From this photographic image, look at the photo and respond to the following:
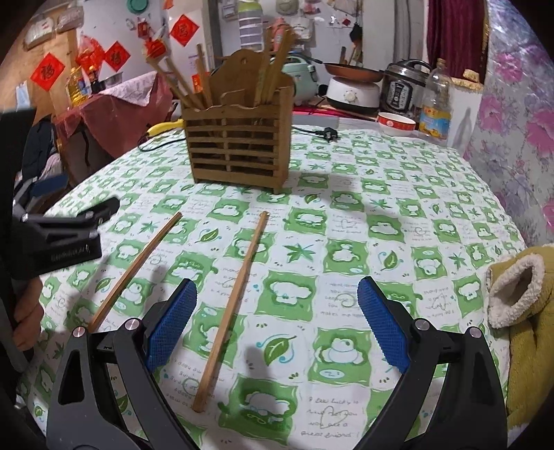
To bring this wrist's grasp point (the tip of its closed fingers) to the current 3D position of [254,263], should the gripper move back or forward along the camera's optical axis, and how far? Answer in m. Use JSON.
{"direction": "forward", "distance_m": 0.064}

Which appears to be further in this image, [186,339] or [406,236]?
[406,236]

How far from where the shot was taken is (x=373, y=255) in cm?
19.2

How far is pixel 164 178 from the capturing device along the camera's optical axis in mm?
333

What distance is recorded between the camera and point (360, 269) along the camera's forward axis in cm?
18.1

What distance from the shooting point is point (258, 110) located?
0.734 ft

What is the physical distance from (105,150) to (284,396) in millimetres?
1778

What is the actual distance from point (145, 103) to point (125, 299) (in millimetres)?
1861

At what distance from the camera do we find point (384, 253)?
0.193 meters

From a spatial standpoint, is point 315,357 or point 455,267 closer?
point 315,357

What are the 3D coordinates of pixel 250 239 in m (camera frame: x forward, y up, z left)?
(0.218, -0.018, 0.028)

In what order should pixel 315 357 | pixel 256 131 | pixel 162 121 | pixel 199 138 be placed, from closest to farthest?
1. pixel 315 357
2. pixel 256 131
3. pixel 199 138
4. pixel 162 121

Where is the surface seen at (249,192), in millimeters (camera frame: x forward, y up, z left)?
(288, 40, 38)

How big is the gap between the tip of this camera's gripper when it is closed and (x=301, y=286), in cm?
5.0

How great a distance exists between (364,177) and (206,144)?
246mm

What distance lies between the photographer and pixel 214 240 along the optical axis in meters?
0.216

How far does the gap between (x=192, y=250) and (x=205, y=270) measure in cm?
3.2

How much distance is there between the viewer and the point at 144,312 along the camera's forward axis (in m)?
0.147

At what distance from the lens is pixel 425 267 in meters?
0.174

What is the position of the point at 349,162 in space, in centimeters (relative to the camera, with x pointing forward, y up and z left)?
(35.9, 10.8, -13.0)

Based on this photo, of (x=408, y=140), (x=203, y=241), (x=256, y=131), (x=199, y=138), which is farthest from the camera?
(x=408, y=140)

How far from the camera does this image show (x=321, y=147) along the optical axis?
1.366ft

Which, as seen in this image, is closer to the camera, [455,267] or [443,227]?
[455,267]

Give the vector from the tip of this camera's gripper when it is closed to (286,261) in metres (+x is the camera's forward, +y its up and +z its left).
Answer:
(0.064, 0.000, -0.007)

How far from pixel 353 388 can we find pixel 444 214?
262mm

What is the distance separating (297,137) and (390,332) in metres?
0.468

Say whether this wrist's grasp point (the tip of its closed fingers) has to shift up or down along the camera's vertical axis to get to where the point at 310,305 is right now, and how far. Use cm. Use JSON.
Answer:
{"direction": "down", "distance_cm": 2.9}
